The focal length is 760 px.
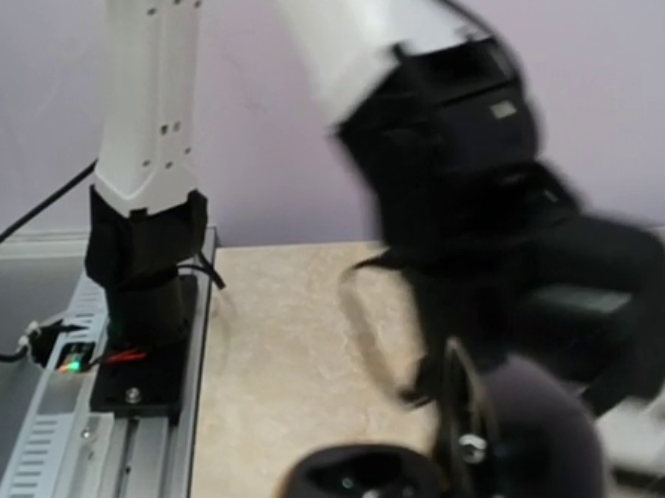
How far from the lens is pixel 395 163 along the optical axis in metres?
0.310

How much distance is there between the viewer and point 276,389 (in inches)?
23.01

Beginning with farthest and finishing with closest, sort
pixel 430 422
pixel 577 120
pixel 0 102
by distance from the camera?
1. pixel 577 120
2. pixel 0 102
3. pixel 430 422

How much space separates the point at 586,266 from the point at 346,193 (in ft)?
1.856

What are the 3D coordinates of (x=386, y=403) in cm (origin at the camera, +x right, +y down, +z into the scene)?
(4.1, 11.7, 56.9)

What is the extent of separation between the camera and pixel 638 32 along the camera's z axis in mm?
774

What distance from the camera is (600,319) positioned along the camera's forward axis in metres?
0.277

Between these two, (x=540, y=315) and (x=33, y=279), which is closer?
(x=540, y=315)

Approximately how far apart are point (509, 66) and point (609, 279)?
11.5cm

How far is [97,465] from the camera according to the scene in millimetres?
502

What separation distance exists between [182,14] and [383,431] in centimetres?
31.7

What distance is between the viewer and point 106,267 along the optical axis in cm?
57.1

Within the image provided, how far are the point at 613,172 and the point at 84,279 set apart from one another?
1.961 ft

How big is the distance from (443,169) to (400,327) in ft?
1.231

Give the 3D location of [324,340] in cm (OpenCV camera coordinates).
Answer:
(-0.7, 7.8, 64.2)

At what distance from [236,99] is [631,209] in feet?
1.587

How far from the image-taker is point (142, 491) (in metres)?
0.485

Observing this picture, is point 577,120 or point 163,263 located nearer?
point 163,263

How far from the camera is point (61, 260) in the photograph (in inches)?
30.50

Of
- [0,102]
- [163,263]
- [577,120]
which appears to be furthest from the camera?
[577,120]

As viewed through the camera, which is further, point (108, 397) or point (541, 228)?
point (108, 397)

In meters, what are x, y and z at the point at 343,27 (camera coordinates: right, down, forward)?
(0.005, -0.094, 0.315)

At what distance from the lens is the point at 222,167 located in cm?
81.2
